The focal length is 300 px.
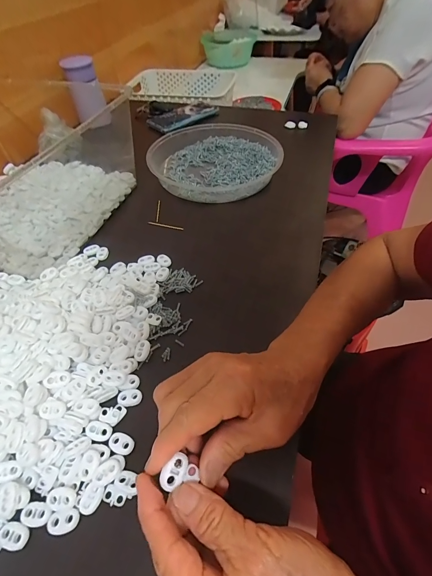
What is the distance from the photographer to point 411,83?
83.4cm

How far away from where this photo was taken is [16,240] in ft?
1.414

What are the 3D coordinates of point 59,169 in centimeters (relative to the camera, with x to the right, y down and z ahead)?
(-28.0, -21.2, 52.8)

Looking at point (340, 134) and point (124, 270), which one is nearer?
point (124, 270)

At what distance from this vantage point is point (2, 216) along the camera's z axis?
0.458 metres

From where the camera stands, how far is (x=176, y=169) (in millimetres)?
551

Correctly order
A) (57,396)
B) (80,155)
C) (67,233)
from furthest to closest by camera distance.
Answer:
(80,155) → (67,233) → (57,396)

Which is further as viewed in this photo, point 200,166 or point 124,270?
point 200,166

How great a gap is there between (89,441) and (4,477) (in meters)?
0.064

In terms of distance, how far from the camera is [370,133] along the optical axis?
0.941m

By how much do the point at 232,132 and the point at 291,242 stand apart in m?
0.305

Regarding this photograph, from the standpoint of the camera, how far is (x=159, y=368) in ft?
0.995

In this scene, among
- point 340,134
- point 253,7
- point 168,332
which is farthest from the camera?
point 253,7

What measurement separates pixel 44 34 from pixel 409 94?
0.948 metres

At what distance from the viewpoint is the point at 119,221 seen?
1.519 ft

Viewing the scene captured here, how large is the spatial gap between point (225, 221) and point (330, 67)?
94.4 centimetres

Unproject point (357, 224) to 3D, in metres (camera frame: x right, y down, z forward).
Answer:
(0.736, -0.332, 1.537)

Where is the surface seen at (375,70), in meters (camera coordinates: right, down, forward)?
(0.424, -0.578, 0.787)

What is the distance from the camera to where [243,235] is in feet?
1.440

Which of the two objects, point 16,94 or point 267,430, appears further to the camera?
point 16,94

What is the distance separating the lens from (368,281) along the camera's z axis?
281 mm

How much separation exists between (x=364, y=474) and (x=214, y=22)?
6.280 ft

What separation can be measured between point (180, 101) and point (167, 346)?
0.767 m
